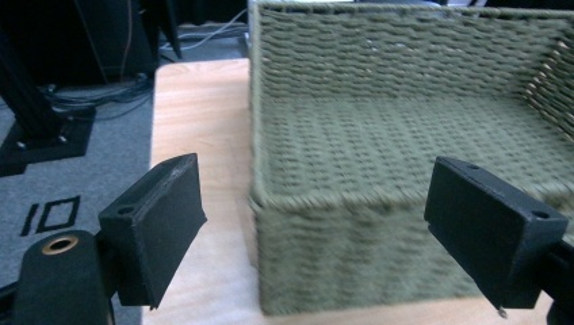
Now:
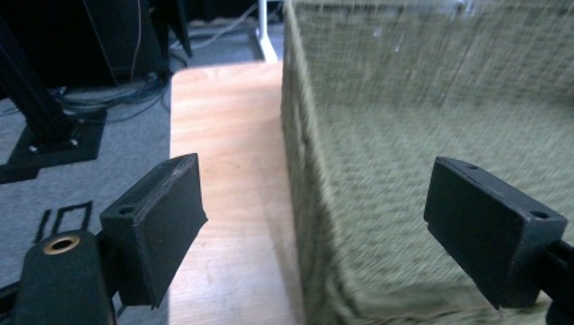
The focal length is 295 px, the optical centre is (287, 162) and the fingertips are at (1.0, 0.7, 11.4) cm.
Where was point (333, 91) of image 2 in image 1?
[299, 82]
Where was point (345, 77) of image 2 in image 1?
[309, 70]
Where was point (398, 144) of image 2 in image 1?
[355, 129]
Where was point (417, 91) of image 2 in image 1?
[374, 82]
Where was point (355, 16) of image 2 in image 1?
[314, 16]
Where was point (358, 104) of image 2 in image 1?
[322, 94]
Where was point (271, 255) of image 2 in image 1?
[236, 217]
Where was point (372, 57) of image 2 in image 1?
[332, 53]
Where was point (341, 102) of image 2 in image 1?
[307, 92]
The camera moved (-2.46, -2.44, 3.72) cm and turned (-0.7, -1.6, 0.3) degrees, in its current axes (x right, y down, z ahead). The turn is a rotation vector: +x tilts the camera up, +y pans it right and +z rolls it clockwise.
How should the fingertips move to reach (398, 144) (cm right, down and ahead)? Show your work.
Same point in image 1: (355, 129)
Lens distortion: small
With the camera's turn undone = (355, 129) rotated by (0.7, 1.6, -0.3) degrees = (364, 125)
Parallax in x = 364 - 398 = -34 px
Pixels from centre = 364 - 287 = 77 px
Depth = (focal length × move right - pixels from centre × move ahead) / parallax = (295 × (-2.46) - 77 × 3.72) / (-34) = (-725.7 - 286.44) / (-34) = -1012.14 / (-34) = 29.8 cm
Right of the camera ≈ 11.3 cm
Down from the camera ≈ -1.9 cm
From the fingertips = (right, down, depth) - fingertips = (11.3, -1.9, 29.8) - (1.0, 0.7, 11.4) = (10.3, -2.6, 18.4) cm
Is that point where the fingertips would close? no
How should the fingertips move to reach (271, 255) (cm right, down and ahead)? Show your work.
Same point in image 1: (236, 217)
Lens distortion: small
With the camera's turn undone = (236, 217) rotated by (0.7, 1.6, -0.3) degrees = (245, 213)
Parallax in y = 213 - 255 = -42 px
Pixels from centre = 213 - 162 = 51 px
Depth = (focal length × move down - pixels from centre × move ahead) / parallax = (295 × (-2.44) - 51 × 3.72) / (-42) = (-719.8 - 189.72) / (-42) = -909.52 / (-42) = 21.7 cm
Right of the camera = (x - centre x) × depth / focal length = (271 - 287) × 21.7 / 295 = -1.2 cm
Down from the camera = (y - centre y) × depth / focal length = (255 - 162) × 21.7 / 295 = 6.8 cm
From the fingertips = (right, down, depth) - fingertips = (-1.2, 6.8, 21.7) - (1.0, 0.7, 11.4) = (-2.2, 6.1, 10.3) cm
Is that point where the fingertips would close? no
